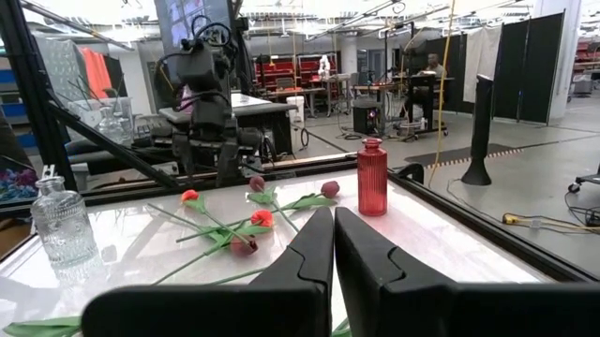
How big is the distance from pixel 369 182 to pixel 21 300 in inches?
20.11

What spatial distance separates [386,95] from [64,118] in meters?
5.290

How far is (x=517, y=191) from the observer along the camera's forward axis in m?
2.664

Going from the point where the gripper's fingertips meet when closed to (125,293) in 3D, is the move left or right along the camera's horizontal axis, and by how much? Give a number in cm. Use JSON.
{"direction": "left", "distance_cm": 3.1}

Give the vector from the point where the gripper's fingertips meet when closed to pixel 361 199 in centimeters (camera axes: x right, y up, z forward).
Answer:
(9.2, -3.4, 43.4)

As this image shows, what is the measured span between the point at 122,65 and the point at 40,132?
5.103m

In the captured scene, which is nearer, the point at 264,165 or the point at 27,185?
the point at 264,165

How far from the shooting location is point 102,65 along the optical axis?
4.768 m

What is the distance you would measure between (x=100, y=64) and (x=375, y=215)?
18.383 ft

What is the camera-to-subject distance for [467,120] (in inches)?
216.34

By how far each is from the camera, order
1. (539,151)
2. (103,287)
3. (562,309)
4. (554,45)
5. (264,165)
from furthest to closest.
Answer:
(554,45) → (539,151) → (264,165) → (103,287) → (562,309)

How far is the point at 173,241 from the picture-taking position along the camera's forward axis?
0.495m

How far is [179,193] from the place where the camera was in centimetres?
72.0

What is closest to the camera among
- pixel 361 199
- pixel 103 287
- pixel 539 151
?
pixel 103 287

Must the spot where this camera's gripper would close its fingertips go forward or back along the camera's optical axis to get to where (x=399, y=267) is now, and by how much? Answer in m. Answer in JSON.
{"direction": "back", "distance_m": 0.046}

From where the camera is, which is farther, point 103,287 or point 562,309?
point 103,287

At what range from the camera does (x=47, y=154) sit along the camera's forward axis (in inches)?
23.84

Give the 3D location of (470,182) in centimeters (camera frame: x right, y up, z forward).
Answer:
(163.6, -11.5, 296.7)

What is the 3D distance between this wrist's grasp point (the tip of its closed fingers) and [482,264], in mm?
361

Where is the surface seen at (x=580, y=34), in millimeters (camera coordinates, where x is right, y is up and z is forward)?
(4429, 2184, 4811)

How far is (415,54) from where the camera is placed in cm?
469.8

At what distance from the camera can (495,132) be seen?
15.661 feet

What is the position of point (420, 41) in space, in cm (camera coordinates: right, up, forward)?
(185.1, 204.7, 478.6)

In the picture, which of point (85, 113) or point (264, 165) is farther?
point (85, 113)

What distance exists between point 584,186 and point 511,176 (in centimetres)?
54.4

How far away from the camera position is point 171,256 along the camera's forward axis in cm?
45.1

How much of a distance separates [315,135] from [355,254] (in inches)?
209.06
